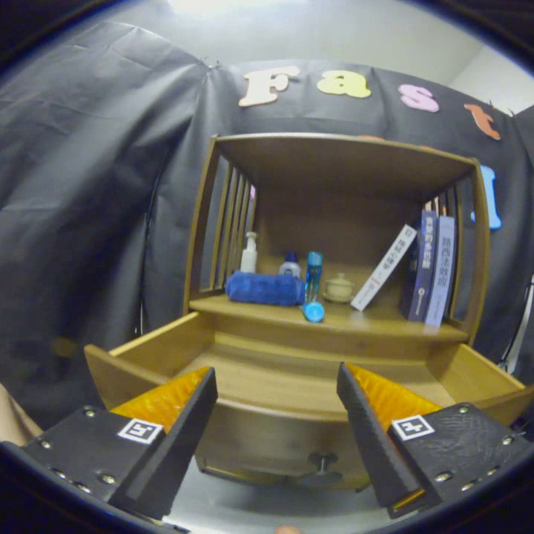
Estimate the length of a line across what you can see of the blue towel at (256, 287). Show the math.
Real span ≈ 16.3 cm
Opposite edges: (226, 285), (304, 291)
Span in pixels = √((304 - 226)² + (291 - 285)²) = 78 px
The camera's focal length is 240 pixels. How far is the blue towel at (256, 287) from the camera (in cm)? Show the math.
Depth = focal length × real span / span in pixels = 240 × 16.3 / 78 = 50.2 cm
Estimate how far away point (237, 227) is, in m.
0.626
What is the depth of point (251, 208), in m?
0.742
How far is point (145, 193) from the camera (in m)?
0.720
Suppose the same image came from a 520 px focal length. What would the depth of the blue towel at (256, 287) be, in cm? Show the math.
Depth = focal length × real span / span in pixels = 520 × 16.3 / 78 = 108.7 cm
